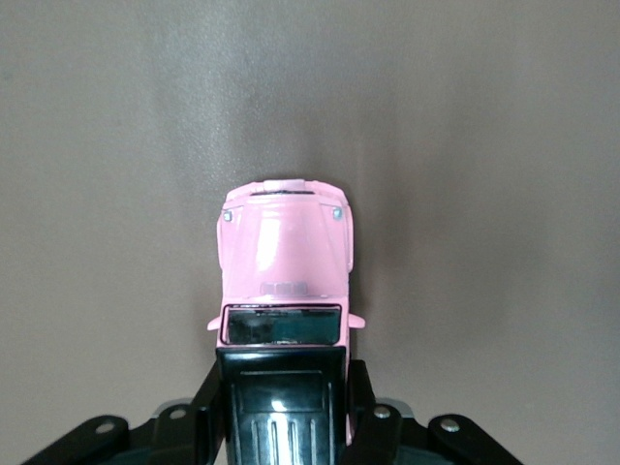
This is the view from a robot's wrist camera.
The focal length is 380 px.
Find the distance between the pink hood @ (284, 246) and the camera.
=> About 12.6 cm.
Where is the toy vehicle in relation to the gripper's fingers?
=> The toy vehicle is between the gripper's two fingers.
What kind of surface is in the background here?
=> It's a plain, smooth grey surface with a slight sheen and some soft shadows.
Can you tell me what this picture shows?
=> A pink toy car with a black roof is seen from above between the black fingers of a gripper, against a plain grey surface.
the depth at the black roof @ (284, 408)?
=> Somewhere near 12.1 cm.
